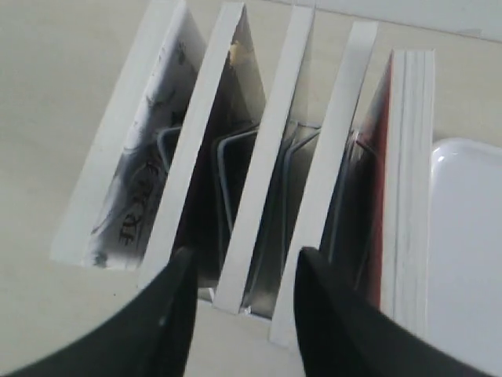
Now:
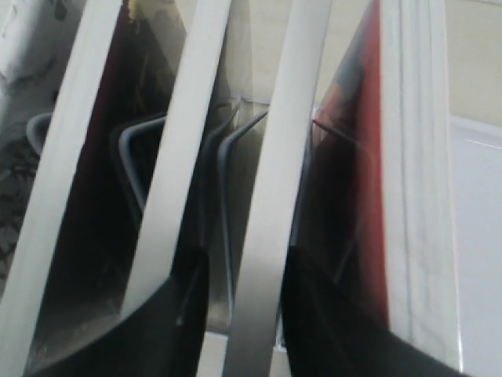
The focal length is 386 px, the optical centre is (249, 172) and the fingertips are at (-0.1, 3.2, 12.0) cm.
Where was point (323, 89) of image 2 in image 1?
[361, 117]
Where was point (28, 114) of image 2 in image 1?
[158, 127]
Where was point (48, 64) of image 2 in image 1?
[171, 94]
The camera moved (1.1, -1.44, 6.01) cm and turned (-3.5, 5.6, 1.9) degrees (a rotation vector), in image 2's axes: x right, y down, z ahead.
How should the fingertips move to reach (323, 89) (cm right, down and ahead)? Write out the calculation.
In image 1: (361, 117)
Lens distortion: small
Without the rotation = (361, 117) rotated by (3.5, -5.6, -1.9) degrees = (320, 91)
Disparity in x = 320 - 323 = -3 px, too small to triangulate
Estimated depth ≈ 33.0 cm
Right of the camera = (x - centre x) * depth / focal length = (323 - 249) * 33.0 / 386 = 6.3 cm
Down from the camera = (y - centre y) * depth / focal length = (89 - 172) * 33.0 / 386 = -7.1 cm
Offset = (right, down, depth) - fingertips = (6.3, -7.1, 33.0) - (-0.1, 3.2, 12.0) = (6.4, -10.3, 21.0) cm
Between the fingers? no
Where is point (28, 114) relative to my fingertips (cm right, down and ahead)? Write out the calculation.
In image 1: (158, 127)
Lens distortion: small
Without the rotation = (158, 127) rotated by (3.5, -5.6, -1.9) degrees = (114, 105)
Disparity in x = 114 - 28 = 86 px
Pixels from centre = 114 - 249 = -135 px
Depth = (focal length * move right - pixels from centre * move ahead) / disparity = (386 * 1.1 - (-135) * 6.01) / 86 = (424.6 - (-811.35)) / 86 = 1235.95 / 86 = 14.4 cm
Right of the camera ≈ -8.1 cm
Down from the camera ≈ -2.1 cm
Offset = (right, down, depth) - fingertips = (-8.1, -2.1, 14.4) - (-0.1, 3.2, 12.0) = (-8.0, -5.3, 2.4) cm
Between the fingers? no
